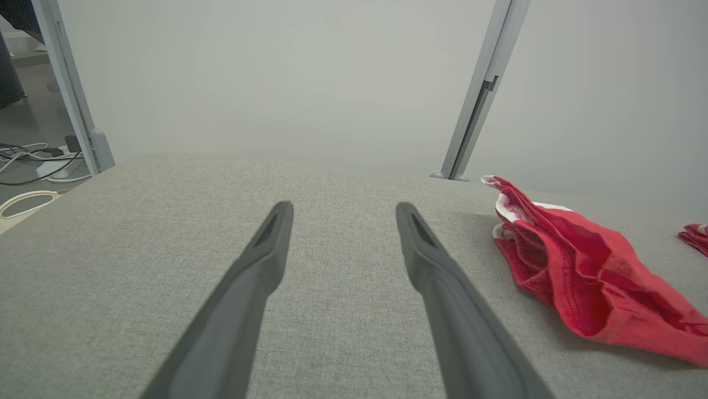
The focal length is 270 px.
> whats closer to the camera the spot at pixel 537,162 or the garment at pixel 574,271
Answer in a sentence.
Of the garment at pixel 574,271 and the spot at pixel 537,162, the one nearer the lens is the garment at pixel 574,271.
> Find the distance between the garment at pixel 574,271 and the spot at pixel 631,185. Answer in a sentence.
Measured point to point, the garment at pixel 574,271 and the spot at pixel 631,185 are 82.7 cm apart.
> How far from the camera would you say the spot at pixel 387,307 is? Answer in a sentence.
From where the picture was taken, the spot at pixel 387,307 is about 21.8 cm away.
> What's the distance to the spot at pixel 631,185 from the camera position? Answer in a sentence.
The spot at pixel 631,185 appears at a camera distance of 73.9 cm.
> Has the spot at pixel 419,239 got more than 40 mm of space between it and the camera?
yes
